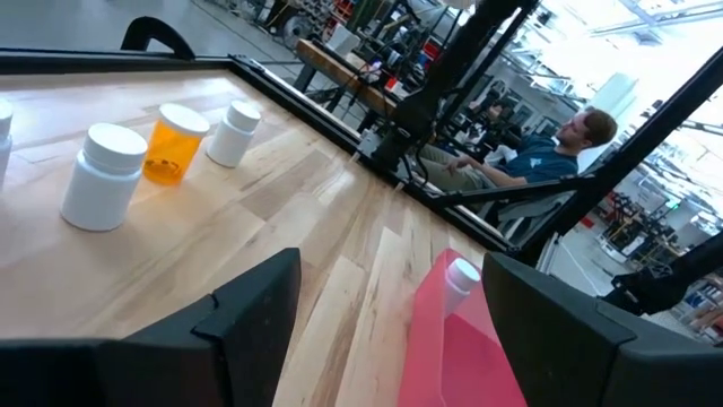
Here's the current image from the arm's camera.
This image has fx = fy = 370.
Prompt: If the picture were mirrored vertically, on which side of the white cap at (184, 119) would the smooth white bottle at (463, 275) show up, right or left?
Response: Right.

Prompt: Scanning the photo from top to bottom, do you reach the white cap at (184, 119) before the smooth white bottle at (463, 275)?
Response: Yes.

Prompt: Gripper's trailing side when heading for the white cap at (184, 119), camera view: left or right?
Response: Right.

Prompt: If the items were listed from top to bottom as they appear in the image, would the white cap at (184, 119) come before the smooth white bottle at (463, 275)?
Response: Yes.

